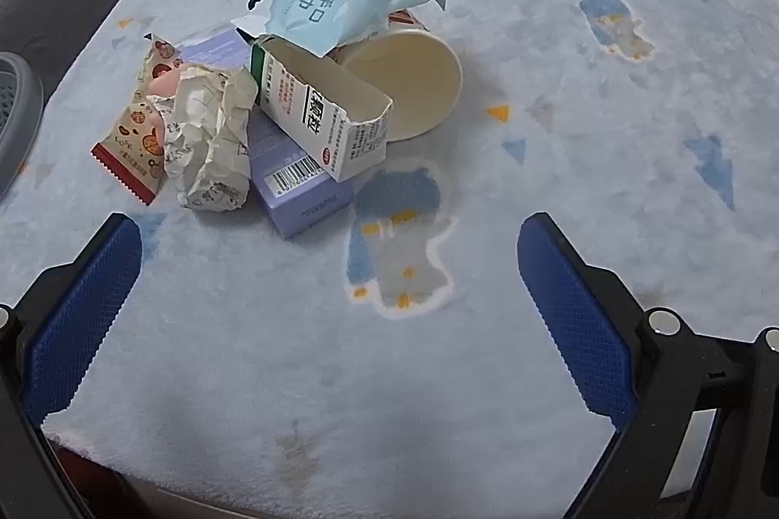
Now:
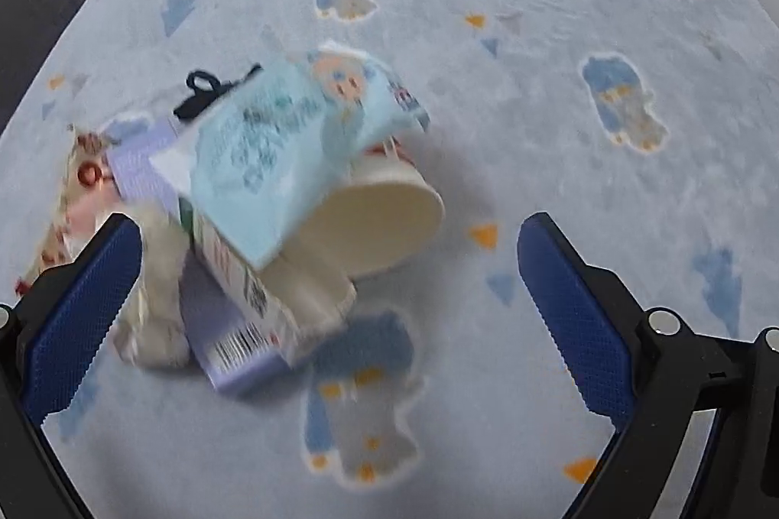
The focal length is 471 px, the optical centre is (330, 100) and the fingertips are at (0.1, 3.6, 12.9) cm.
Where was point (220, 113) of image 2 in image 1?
out of view
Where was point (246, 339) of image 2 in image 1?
[300, 168]
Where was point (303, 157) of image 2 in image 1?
out of view
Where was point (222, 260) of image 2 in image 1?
[286, 90]
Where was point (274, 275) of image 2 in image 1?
[332, 76]
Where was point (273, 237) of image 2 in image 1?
[333, 42]
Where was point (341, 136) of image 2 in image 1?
out of view
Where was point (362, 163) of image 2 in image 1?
[396, 23]
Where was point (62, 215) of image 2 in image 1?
[137, 103]
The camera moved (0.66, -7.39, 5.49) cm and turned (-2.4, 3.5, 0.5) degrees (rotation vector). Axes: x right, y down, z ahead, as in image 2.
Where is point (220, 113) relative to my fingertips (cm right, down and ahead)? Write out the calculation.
Match in image 1: out of view, so can't triangulate
Depth by eye ~ 17.0 cm
Right of the camera = (x - centre x) * depth / focal length = (220 - 330) * 17.0 / 471 = -4.0 cm
Down from the camera = (y - centre y) * depth / focal length = (113 - 100) * 17.0 / 471 = 0.5 cm
Offset = (right, down, depth) - fingertips = (-4.0, 0.5, 17.0) - (0.1, 3.6, 12.9) = (-4.1, -3.1, 4.1) cm
Is that point where the fingertips would close? no
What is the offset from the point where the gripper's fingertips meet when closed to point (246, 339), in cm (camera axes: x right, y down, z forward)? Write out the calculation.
Match in image 1: (300, 168)
Lens distortion: too large to triangulate
Depth by eye ~ 17.3 cm
Right of the camera ~ -3.4 cm
Down from the camera ~ 9.8 cm
Offset = (right, down, depth) - fingertips = (-3.4, 9.8, 17.3) - (0.1, 3.6, 12.9) = (-3.5, 6.2, 4.4) cm
Is that point where the fingertips would close? no
